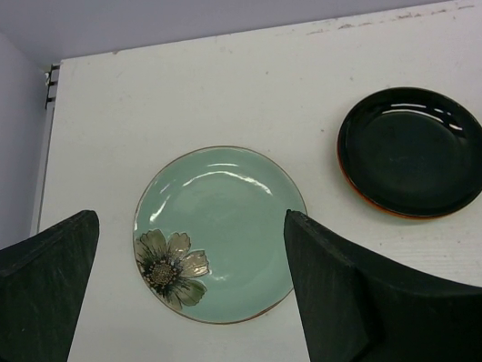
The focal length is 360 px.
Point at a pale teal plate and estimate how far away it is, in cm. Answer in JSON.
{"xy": [219, 230], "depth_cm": 41.1}
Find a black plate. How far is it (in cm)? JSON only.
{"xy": [415, 149], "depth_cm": 38.2}
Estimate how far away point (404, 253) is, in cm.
36.6
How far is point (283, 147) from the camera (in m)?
0.43
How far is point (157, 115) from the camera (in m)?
0.48
